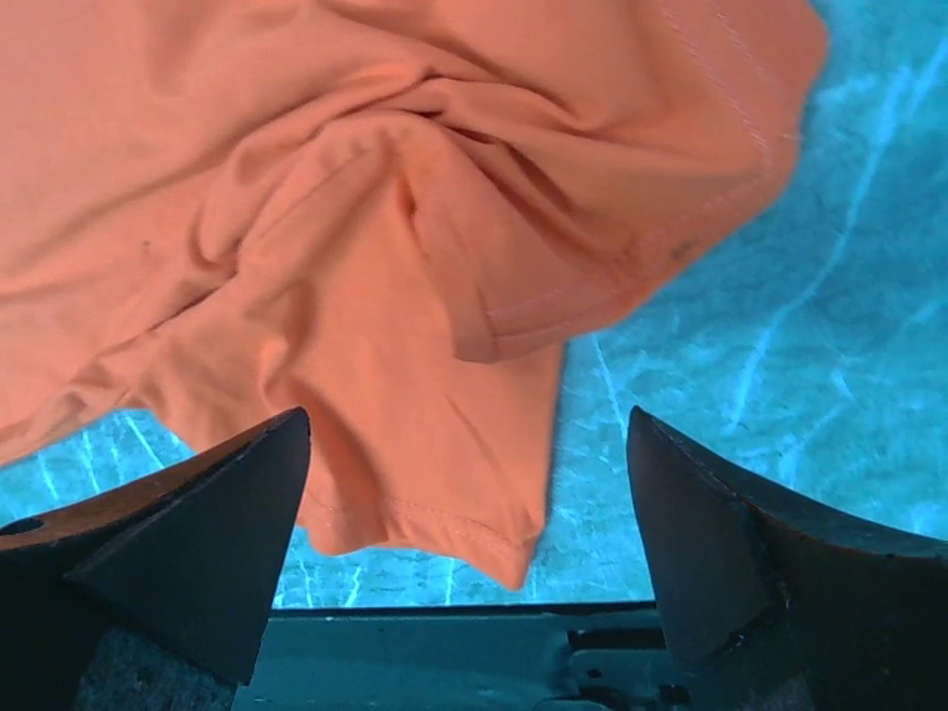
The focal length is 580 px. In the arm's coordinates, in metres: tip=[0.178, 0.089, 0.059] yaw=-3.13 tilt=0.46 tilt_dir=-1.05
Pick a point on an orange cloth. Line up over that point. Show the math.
Orange cloth: pixel (357, 211)
Going straight down, the gripper lands at: (509, 339)
Offset right in the picture: about -0.049 m
Offset up in the picture: about 0.041 m
Picture right, in the arm's axes = (cos(yaw), sin(yaw)) = (cos(-3.13), sin(-3.13)) = (-1.000, -0.012)
Picture up, in the arm's axes = (-sin(yaw), cos(yaw)) = (0.012, -1.000)
Move = offset right * picture right + offset up * picture up = -0.049 * (-1.000, -0.012) + 0.041 * (0.012, -1.000) = (0.049, -0.040) m
Goal = tip + move = (0.178, 0.089) + (0.049, -0.040) = (0.227, 0.049) m
Distance to move = sqrt(0.049^2 + (-0.040)^2) = 0.063 m
Lined up to begin with (within 0.02 m)? 0.063 >= 0.02, so no
